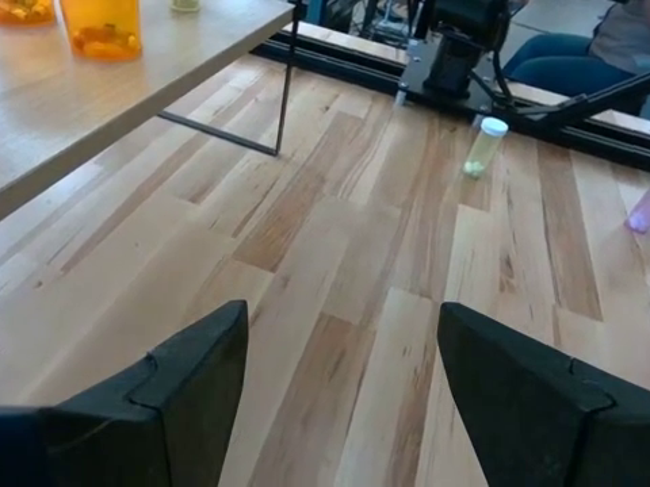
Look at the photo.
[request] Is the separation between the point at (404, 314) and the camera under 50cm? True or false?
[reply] true
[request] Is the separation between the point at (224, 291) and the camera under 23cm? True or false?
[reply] false
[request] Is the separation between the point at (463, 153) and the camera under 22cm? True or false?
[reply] false
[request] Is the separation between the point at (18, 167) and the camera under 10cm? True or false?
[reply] false
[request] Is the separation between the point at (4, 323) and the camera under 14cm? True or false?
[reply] false
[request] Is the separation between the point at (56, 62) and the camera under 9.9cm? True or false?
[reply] false
